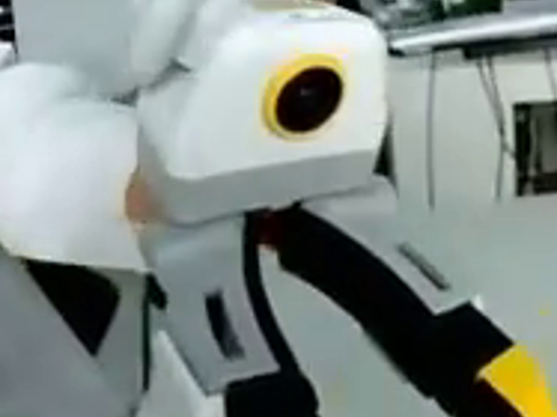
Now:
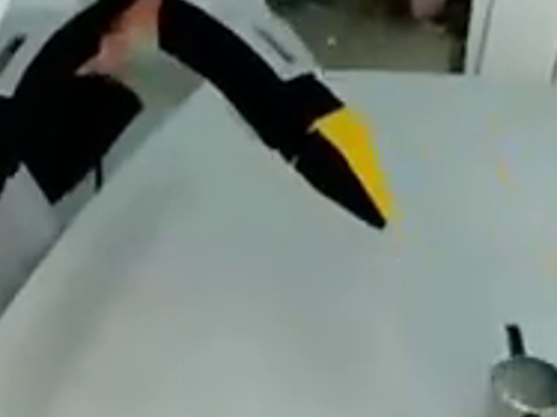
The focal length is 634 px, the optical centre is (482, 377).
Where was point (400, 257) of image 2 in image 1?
hidden
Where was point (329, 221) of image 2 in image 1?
hidden
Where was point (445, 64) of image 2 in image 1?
hidden
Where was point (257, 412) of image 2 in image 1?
out of view
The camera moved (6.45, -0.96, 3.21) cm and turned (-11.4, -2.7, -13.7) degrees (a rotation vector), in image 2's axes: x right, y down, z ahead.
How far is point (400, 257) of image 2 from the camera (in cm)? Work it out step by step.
Match in image 1: hidden, so can't triangulate
Depth by eye: about 30.3 cm
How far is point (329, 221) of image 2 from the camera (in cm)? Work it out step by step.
Match in image 1: hidden, so can't triangulate
Depth by eye: about 32.1 cm
